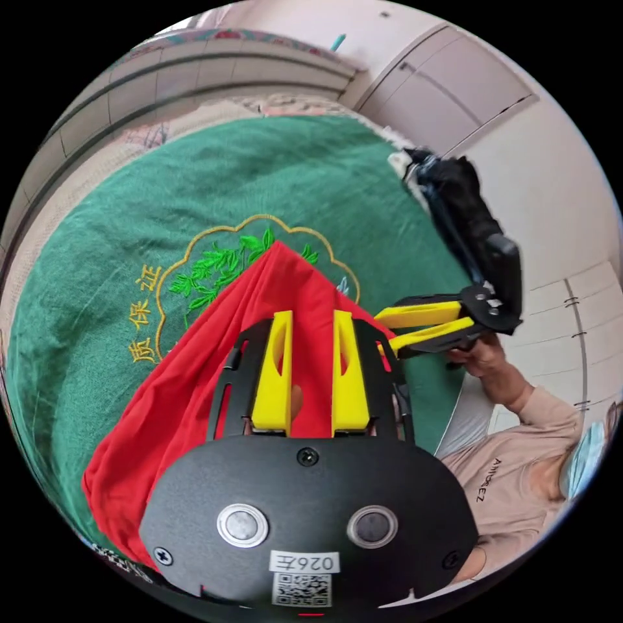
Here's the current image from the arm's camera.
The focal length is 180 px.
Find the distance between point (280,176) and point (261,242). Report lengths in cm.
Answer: 18.5 centimetres
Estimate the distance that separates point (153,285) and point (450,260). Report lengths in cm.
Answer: 80.1 centimetres
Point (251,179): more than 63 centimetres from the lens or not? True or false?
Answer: false
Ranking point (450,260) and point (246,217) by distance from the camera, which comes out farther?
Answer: point (450,260)
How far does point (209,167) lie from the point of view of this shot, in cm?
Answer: 24.6 centimetres
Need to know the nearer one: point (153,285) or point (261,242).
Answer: point (153,285)
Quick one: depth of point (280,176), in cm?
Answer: 31.6 centimetres
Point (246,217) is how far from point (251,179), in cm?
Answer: 10.6 centimetres
